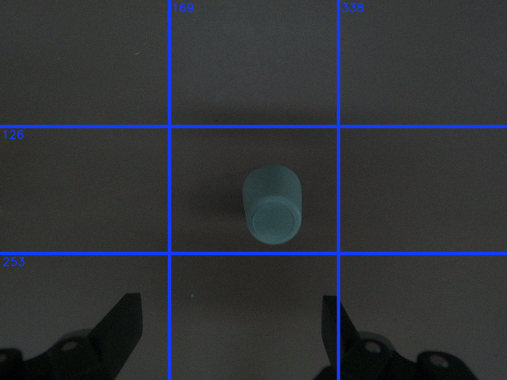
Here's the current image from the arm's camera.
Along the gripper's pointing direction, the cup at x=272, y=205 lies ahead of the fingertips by 5.5 in.
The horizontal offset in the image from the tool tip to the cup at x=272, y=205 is 1.1 in to the right.
